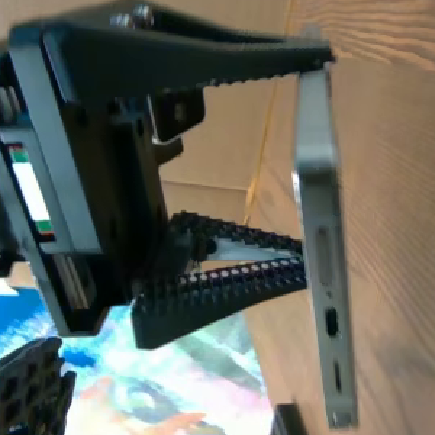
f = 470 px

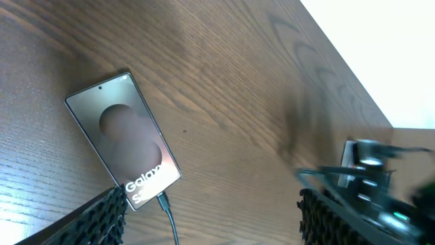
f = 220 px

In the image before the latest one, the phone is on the right.
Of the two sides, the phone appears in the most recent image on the left.
